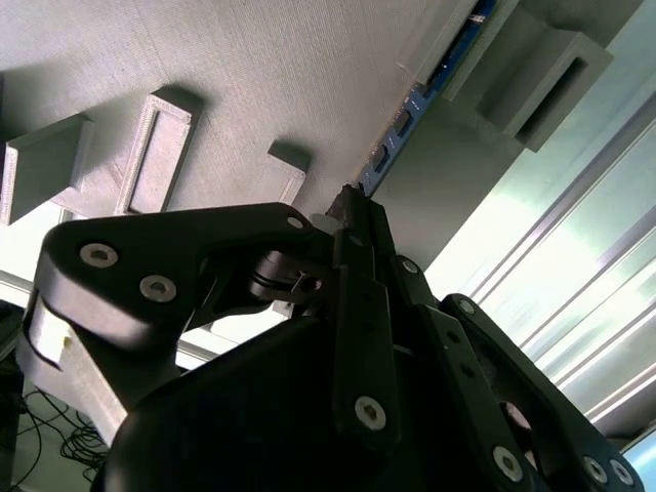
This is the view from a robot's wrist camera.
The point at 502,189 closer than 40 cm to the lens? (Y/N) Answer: Y.
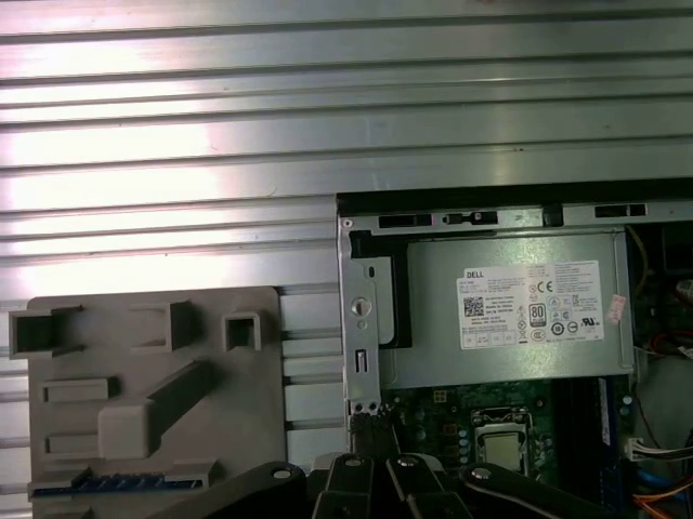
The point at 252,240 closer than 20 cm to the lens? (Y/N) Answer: N.
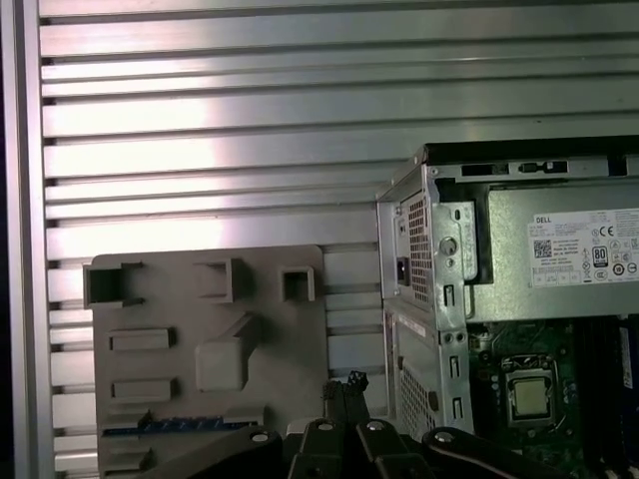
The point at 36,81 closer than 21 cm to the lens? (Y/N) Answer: N.
